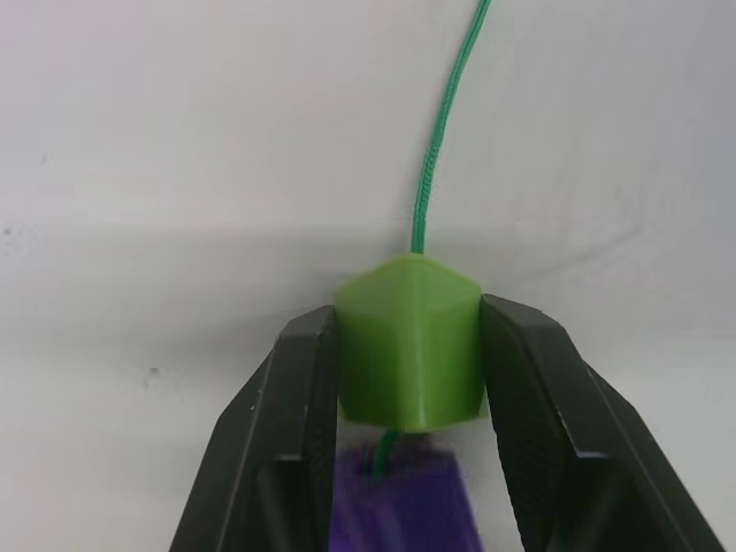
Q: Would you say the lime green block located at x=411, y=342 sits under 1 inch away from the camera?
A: No.
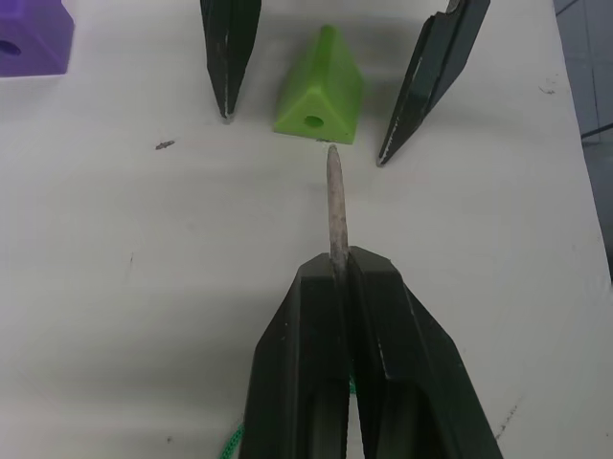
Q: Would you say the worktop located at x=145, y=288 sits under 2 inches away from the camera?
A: No.
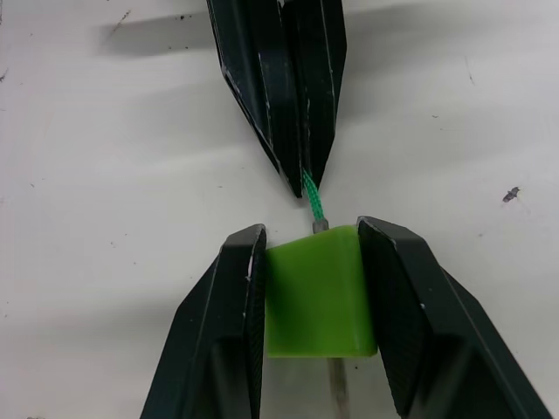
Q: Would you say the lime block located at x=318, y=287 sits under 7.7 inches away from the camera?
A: Yes.
